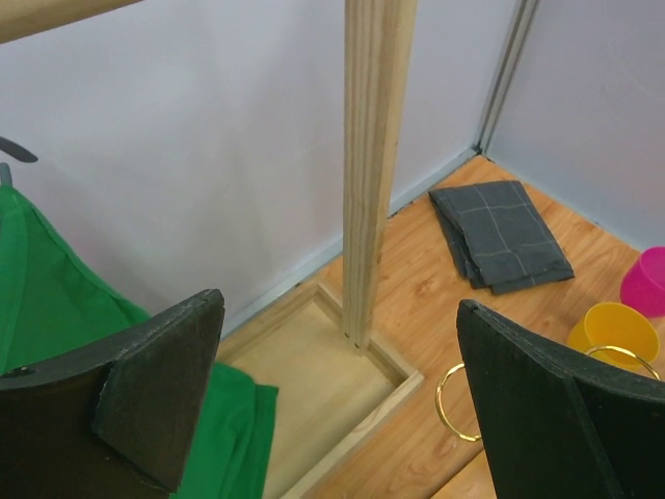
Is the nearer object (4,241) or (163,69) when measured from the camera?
(4,241)

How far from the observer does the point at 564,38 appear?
2.330 ft

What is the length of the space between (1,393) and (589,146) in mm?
928

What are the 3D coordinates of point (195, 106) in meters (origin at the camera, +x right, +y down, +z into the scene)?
(-0.149, -0.152, 0.419)

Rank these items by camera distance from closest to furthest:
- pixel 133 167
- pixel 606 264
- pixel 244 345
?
pixel 133 167 < pixel 244 345 < pixel 606 264

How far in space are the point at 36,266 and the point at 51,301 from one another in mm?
28

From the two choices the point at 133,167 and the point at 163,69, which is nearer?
the point at 163,69

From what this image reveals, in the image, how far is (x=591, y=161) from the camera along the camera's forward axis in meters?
0.79

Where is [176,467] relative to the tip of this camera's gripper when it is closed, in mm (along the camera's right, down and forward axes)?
(-45, 41, -38)

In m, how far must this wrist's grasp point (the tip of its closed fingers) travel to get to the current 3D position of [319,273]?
0.59

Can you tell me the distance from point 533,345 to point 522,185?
0.82 metres

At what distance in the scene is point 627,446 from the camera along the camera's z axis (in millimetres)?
61

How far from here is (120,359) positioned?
0.08 m

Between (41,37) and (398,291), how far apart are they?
572 millimetres

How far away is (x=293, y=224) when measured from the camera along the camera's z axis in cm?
66.6

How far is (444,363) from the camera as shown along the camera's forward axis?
2.074ft

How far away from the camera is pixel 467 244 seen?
0.73m

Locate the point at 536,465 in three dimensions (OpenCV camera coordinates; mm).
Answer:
(43, 47, 88)

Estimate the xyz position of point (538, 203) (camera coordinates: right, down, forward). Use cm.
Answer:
(41.2, -10.3, 83.2)

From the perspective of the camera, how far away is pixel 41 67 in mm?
310

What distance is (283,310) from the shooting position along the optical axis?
2.112 ft

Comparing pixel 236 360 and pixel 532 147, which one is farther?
pixel 532 147

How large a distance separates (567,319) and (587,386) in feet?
2.29

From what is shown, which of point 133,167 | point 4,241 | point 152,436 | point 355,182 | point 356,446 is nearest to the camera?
point 152,436

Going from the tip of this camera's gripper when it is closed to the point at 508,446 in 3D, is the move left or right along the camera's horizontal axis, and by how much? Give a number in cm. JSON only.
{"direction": "right", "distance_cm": 4.4}

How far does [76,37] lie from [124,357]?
33.7 cm

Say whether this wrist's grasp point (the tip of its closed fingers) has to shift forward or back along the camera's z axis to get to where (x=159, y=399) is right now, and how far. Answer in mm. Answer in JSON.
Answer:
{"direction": "back", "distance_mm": 49}
